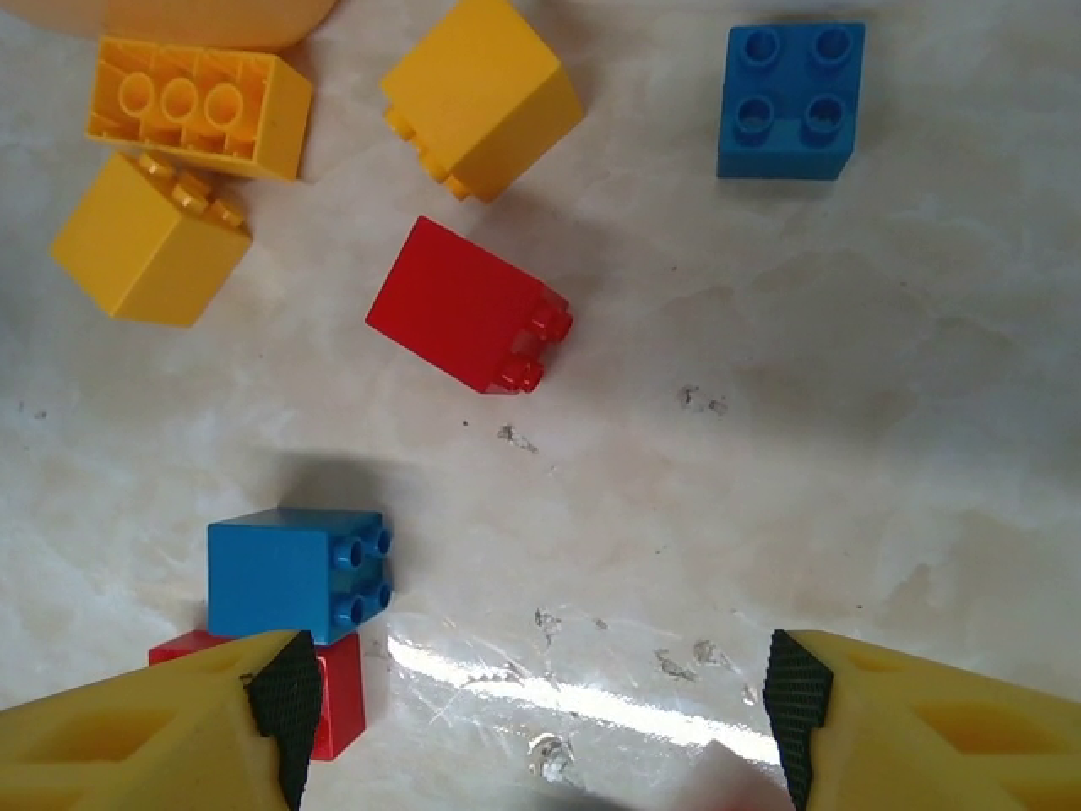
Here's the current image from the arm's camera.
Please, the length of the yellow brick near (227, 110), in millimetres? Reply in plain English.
Based on the photo, the length of the yellow brick near (227, 110) is estimated at 67 mm.
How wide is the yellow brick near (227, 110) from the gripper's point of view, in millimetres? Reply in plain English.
The true width of the yellow brick near (227, 110) is 33 mm.
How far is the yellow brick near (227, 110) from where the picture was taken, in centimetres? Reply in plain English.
The estimated depth of the yellow brick near (227, 110) from the camera is 19.8 cm.
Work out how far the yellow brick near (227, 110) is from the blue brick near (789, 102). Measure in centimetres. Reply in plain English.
As the crow flies, the yellow brick near (227, 110) to the blue brick near (789, 102) is 16.0 cm.
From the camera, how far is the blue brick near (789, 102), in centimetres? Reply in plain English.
Measured from the camera, the blue brick near (789, 102) is 15.9 cm away.
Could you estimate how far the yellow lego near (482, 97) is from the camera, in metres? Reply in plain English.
Seen from the camera, the yellow lego near (482, 97) lies at a depth of 0.165 m.
